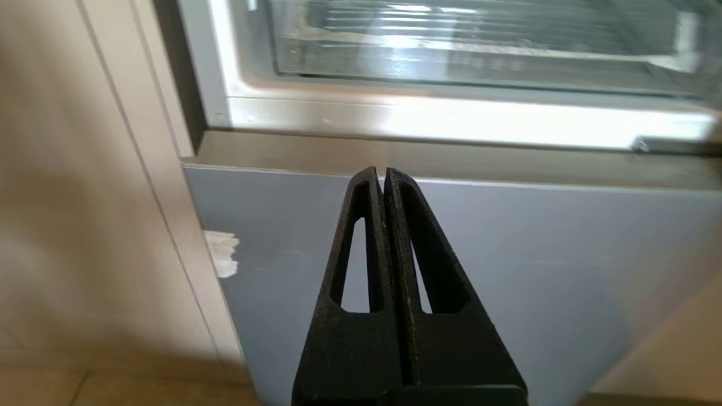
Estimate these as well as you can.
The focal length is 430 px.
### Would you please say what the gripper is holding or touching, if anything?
Nothing that can be seen.

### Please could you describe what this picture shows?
A black two-fingered gripper points toward a plain grey panel beneath a metal-framed glass window with wire racks behind it, beside a pale wood-toned panel on the left.

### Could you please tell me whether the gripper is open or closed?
It looks closed.

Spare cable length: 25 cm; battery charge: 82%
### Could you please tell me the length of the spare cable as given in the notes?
25 cm

### What depth does the camera see the surface at (x=327, y=184) at, in cm? Tell me briefly.
Looks like 43.7 cm.

